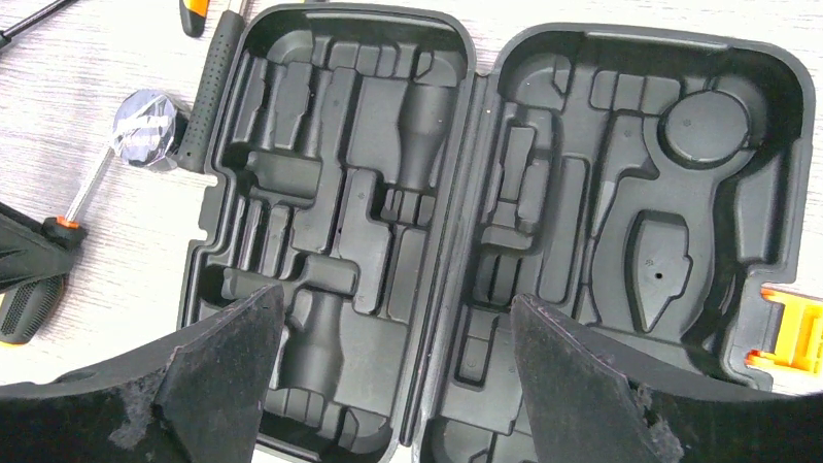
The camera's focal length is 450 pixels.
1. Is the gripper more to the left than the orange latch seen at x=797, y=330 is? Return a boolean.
True
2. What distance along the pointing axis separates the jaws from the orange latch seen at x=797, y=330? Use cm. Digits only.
2.6
